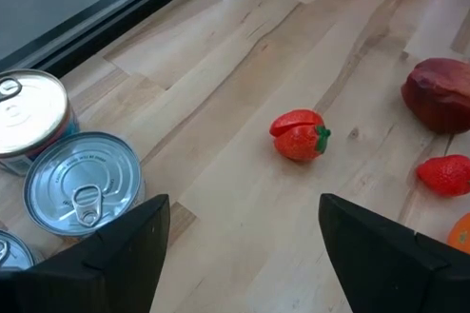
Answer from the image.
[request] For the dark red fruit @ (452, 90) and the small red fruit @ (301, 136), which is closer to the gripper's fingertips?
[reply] small red fruit
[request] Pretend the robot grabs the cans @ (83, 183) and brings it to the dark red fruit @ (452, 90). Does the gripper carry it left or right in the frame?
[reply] right
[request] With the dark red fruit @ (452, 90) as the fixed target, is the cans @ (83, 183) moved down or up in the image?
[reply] up
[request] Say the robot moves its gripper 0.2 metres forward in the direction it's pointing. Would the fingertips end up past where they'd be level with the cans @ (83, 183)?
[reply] Yes
